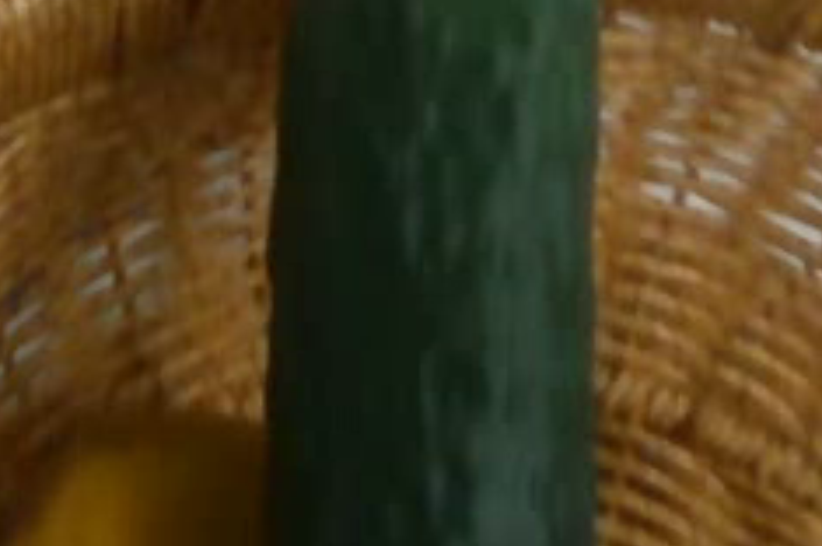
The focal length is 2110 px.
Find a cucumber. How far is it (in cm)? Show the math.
Position in the image: (435, 141)
Edges: (267, 408), (589, 410)
Size in pixels = √((589 − 267)² + (410 − 408)²) = 322 px
Real size ≈ 3.7 cm
Distance = focal length × real size ÷ size in pixels = 2110 × 3.7 ÷ 322 = 24.2 cm
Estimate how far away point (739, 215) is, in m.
0.324
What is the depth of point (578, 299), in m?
0.244
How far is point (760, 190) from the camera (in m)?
0.321
